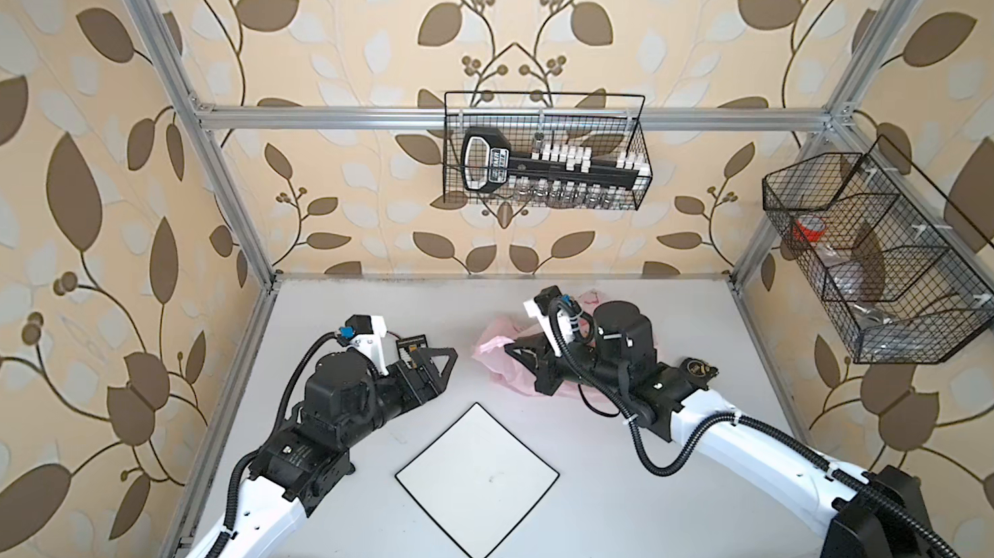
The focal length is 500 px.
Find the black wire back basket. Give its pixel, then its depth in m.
(509, 151), 0.840 m
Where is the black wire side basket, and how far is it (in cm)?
(903, 276), 74.3 cm
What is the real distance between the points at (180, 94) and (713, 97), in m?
0.972
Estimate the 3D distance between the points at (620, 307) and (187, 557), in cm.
53.7
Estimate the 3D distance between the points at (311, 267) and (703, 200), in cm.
94.0
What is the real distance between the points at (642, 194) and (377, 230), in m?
0.594
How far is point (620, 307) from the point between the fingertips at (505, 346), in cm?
20.6
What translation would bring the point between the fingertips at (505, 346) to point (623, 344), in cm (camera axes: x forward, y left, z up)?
-16.9, -13.2, 0.8
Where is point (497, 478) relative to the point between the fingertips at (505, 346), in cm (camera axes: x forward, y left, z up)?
12.5, 0.6, -24.5
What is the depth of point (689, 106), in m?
0.932
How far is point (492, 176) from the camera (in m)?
0.880
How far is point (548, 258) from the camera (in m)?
1.236
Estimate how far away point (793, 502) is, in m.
0.474
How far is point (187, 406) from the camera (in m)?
0.956
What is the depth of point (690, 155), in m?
1.004
